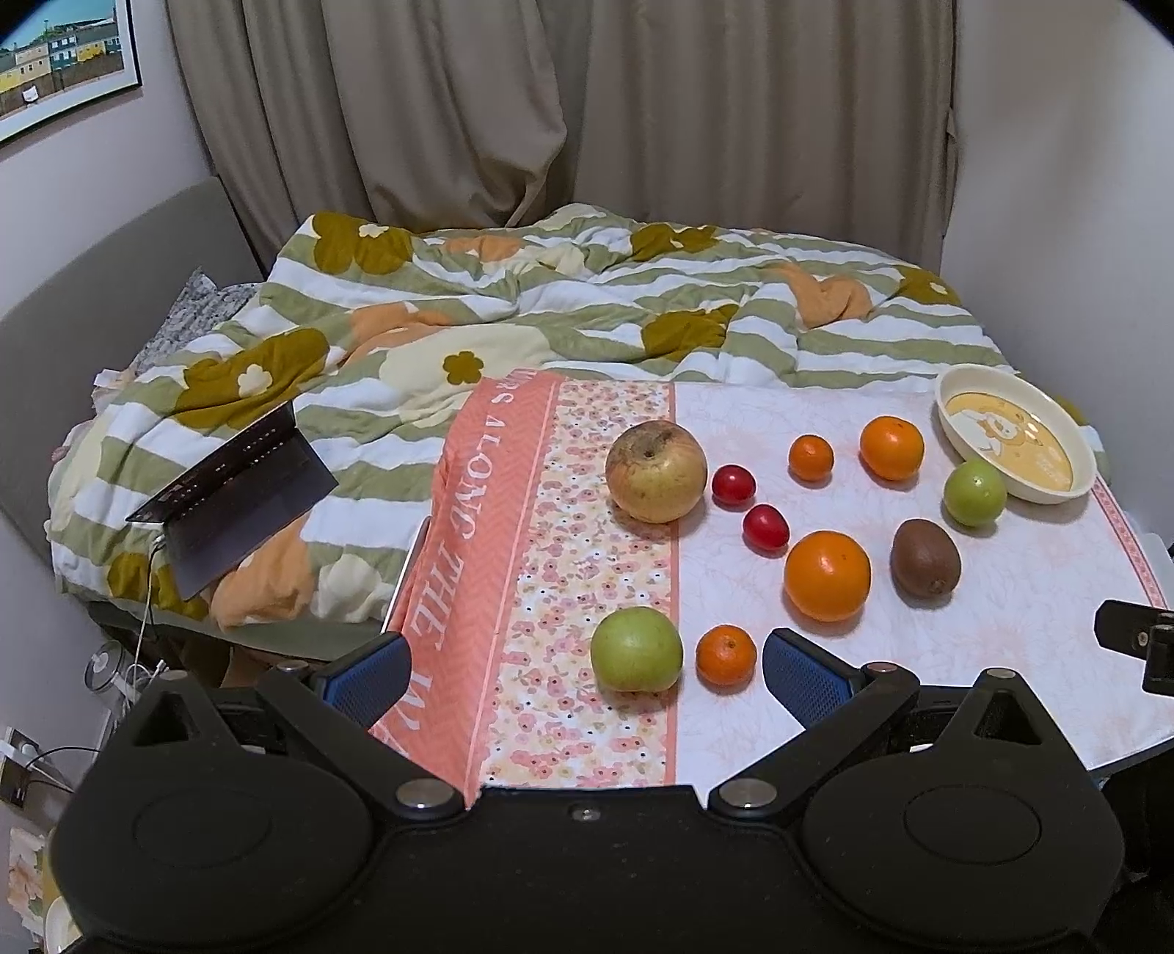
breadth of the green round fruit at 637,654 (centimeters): 5.0
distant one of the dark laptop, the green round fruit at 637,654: dark laptop
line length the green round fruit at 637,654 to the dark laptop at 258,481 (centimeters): 73.1
